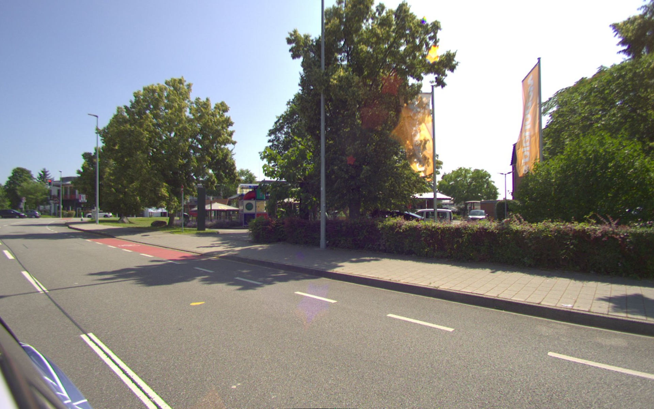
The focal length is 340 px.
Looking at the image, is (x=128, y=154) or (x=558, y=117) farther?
(x=128, y=154)

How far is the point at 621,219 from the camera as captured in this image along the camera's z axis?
8.10 metres

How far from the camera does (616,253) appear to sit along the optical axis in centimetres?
672

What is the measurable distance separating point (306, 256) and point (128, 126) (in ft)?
57.7

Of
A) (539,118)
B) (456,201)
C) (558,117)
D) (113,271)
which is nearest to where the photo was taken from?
(113,271)

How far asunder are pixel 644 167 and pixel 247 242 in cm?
1431

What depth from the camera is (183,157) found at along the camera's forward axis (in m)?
24.7

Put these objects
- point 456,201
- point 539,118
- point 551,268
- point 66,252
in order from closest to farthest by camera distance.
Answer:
point 551,268 → point 539,118 → point 66,252 → point 456,201

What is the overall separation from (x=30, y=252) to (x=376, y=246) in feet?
40.3

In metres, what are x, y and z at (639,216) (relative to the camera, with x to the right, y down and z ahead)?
(7.28, 0.29, 7.79)

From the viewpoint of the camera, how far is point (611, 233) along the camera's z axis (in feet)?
22.1

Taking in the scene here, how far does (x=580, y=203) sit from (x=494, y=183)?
76.2 meters

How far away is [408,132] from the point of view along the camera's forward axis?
1325 cm

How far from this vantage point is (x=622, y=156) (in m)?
7.82

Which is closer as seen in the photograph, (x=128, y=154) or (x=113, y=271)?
(x=113, y=271)

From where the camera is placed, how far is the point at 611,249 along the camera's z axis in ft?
22.2

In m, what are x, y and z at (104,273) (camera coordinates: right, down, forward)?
(-5.28, 1.65, 8.23)

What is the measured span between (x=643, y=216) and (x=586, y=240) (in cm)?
200

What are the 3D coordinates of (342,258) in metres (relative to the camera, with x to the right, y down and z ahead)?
(0.58, 1.53, 9.63)

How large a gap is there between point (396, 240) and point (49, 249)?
13390 millimetres

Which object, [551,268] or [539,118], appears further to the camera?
[539,118]

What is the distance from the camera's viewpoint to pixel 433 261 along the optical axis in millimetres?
8806

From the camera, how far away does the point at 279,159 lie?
16093 millimetres
